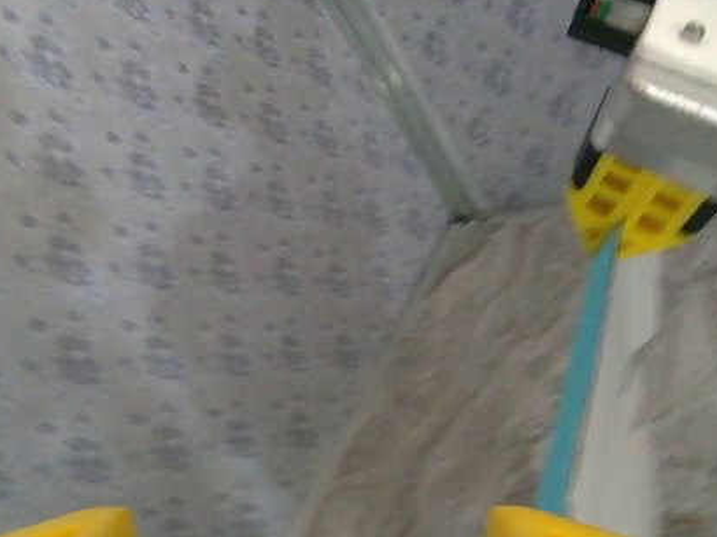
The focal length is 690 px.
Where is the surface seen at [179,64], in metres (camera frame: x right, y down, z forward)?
(-0.182, -0.208, 0.692)

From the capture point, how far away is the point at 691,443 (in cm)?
56.9

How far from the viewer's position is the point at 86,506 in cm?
57.5

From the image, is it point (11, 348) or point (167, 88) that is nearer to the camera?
point (11, 348)

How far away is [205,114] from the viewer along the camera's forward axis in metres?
0.71

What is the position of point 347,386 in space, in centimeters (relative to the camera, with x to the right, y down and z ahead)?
(-1.4, 14.4, 83.6)

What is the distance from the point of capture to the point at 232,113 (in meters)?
0.74

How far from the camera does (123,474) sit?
1.982 ft

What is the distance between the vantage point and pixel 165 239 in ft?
2.17

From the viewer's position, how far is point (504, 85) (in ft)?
2.88

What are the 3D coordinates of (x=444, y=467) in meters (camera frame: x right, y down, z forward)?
(0.083, 0.195, 0.677)

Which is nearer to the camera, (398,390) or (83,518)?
(83,518)

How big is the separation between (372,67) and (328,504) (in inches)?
21.55

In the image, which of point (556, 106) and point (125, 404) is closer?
point (125, 404)

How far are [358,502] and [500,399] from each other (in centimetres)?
17.9

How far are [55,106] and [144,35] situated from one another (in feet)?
0.42

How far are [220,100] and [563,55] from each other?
398 millimetres

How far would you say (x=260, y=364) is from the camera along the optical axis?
736mm

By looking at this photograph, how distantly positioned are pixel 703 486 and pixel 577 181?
1.222ft

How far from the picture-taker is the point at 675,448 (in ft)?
1.88

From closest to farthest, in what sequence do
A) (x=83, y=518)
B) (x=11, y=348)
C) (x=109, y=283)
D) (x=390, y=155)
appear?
(x=83, y=518) → (x=11, y=348) → (x=109, y=283) → (x=390, y=155)

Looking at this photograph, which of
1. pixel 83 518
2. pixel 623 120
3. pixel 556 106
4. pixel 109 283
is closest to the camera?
pixel 83 518

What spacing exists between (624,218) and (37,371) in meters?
0.48
